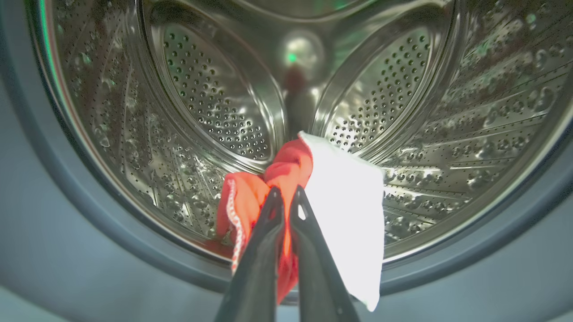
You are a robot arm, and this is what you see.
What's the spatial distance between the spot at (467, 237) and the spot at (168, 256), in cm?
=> 23.2cm
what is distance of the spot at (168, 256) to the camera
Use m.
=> 0.163m
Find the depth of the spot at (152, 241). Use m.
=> 0.160m
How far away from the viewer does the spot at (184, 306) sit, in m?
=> 0.151m
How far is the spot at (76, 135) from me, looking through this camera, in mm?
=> 121mm
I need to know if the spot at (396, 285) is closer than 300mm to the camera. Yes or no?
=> yes
